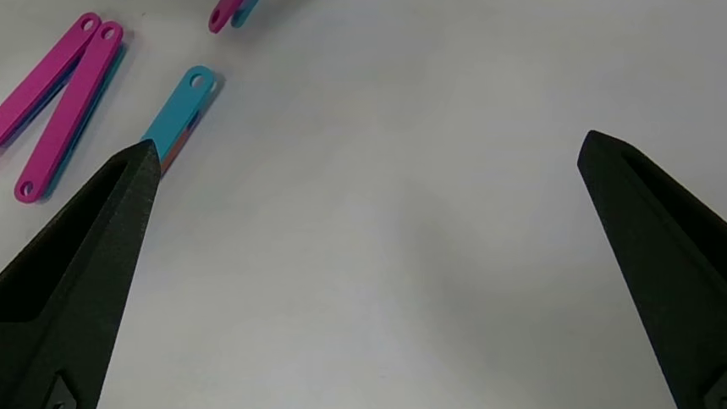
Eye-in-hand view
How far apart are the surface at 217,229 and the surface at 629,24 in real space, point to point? About 24.6 centimetres
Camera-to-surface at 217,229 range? About 30.3 centimetres
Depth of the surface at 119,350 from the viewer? About 29.3 centimetres
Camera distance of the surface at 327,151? About 30.4 centimetres
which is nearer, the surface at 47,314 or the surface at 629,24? The surface at 47,314
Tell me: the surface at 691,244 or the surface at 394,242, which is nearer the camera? The surface at 691,244
